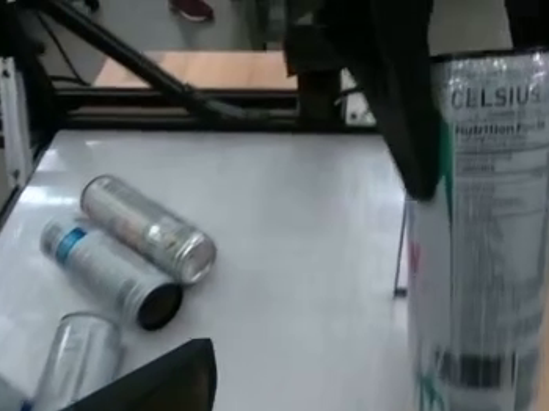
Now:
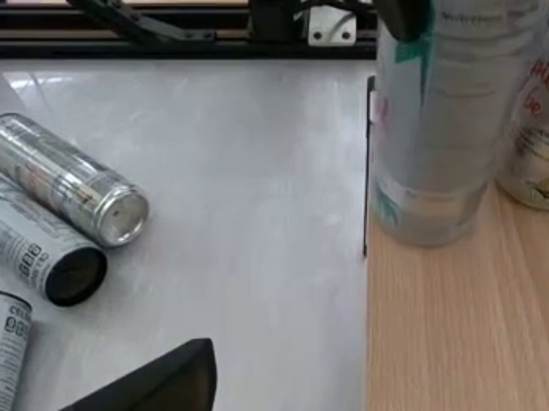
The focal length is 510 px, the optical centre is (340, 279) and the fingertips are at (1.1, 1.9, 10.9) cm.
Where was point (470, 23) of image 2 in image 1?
[485, 135]
